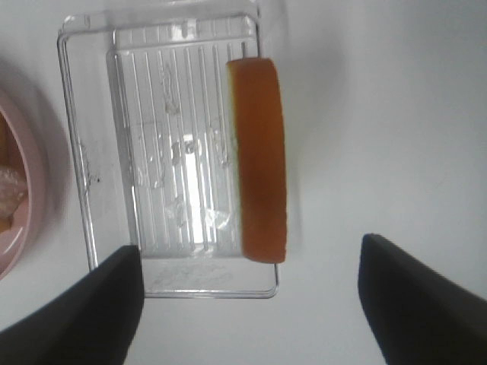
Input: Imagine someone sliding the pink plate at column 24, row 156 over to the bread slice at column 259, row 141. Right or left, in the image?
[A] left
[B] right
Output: [B] right
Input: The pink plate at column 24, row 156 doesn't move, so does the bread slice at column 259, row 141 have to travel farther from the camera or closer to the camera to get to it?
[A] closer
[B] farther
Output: [B] farther
